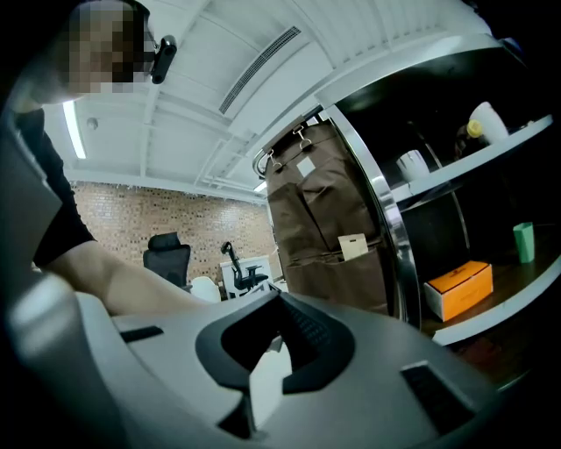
| pixel (284,119) camera depth | 6.0 ft |
| pixel (266,238) camera depth | 12.1 ft |
| pixel (291,250) camera depth | 1.2 ft |
| pixel (307,225) camera depth | 1.0 ft |
| pixel (365,247) camera depth | 0.7 ft |
